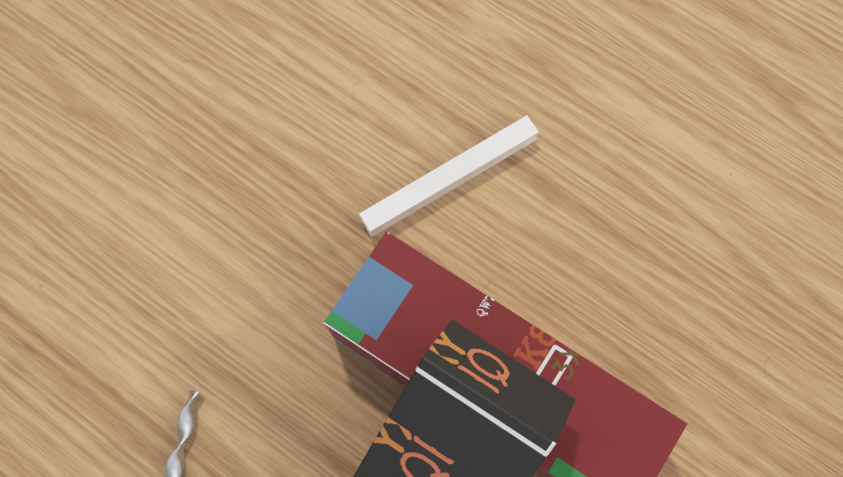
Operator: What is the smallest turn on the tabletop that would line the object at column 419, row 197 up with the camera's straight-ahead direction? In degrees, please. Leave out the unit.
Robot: 59
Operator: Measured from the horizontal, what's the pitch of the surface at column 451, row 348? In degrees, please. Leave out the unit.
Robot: 48
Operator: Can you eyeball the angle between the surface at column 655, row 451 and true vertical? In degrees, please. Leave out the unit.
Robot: 90
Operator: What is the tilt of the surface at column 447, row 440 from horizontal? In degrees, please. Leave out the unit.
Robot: 42
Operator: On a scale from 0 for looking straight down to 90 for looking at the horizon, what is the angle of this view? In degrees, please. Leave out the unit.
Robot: 14
